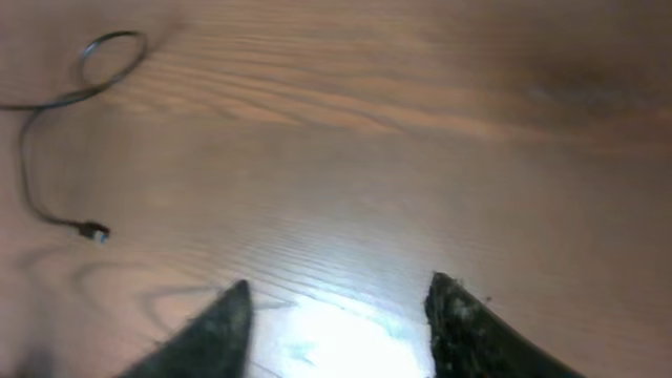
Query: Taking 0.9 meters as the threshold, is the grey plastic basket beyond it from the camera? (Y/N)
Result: I can't tell, because I don't see any grey plastic basket.
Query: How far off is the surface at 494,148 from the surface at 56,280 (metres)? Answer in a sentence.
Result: The surface at 494,148 lies at a distance from the surface at 56,280 of about 0.53 meters.
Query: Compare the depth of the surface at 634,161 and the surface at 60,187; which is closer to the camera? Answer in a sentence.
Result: Out of the surface at 634,161 and the surface at 60,187, closest to the camera is the surface at 634,161.
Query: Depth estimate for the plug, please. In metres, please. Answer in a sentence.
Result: Along the camera's viewing axis, the plug is 0.41 meters out.
